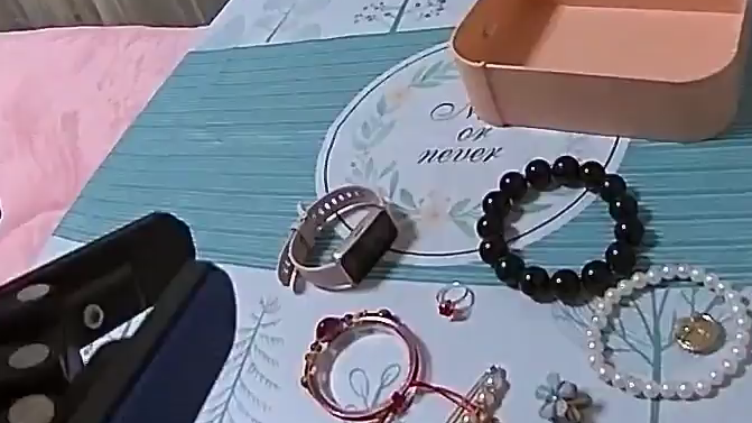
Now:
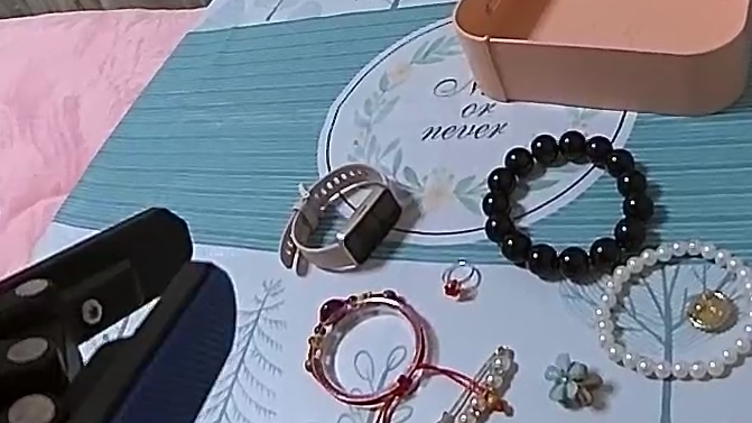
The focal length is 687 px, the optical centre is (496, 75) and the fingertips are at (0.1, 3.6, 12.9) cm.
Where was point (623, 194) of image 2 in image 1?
[615, 219]
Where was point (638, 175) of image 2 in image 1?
[629, 200]
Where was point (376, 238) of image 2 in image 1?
[372, 258]
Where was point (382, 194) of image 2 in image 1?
[379, 215]
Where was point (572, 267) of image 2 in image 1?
[563, 289]
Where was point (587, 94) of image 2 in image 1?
[582, 120]
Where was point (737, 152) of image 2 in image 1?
[728, 177]
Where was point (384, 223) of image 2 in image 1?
[381, 244]
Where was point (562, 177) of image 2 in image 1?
[555, 201]
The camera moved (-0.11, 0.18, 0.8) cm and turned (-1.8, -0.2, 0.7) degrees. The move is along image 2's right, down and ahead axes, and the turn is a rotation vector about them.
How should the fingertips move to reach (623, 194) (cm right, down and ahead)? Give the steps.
Match in image 1: (615, 219)
Lens distortion: small
With the camera's turn undone = (615, 219) rotated by (1.8, 0.2, -0.7) degrees = (618, 195)
Shift in x = 618 − 623 = -5 px, too small to triangulate
Depth ≈ 33.9 cm
Right of the camera ≈ 6.4 cm
Down from the camera ≈ 6.0 cm
Offset = (right, down, depth) − fingertips = (6.4, 6.0, 33.9) − (0.1, 3.6, 12.9) = (6.3, 2.4, 21.0) cm
Would the fingertips close on that exact spot? no
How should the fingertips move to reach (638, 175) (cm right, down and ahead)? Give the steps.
Match in image 1: (629, 200)
Lens distortion: small
With the camera's turn undone = (629, 200) rotated by (1.8, 0.2, -0.7) degrees = (632, 176)
Shift in x = 632 − 638 = -6 px, too small to triangulate
Depth ≈ 33.8 cm
Right of the camera = (x − centre x) × depth ÷ focal length = (638 − 496) × 33.8 ÷ 687 = 7.0 cm
Down from the camera = (y − centre y) × depth ÷ focal length = (175 − 75) × 33.8 ÷ 687 = 4.9 cm
Offset = (right, down, depth) − fingertips = (7.0, 4.9, 33.8) − (0.1, 3.6, 12.9) = (6.9, 1.3, 20.9) cm
Would the fingertips close on that exact spot? no
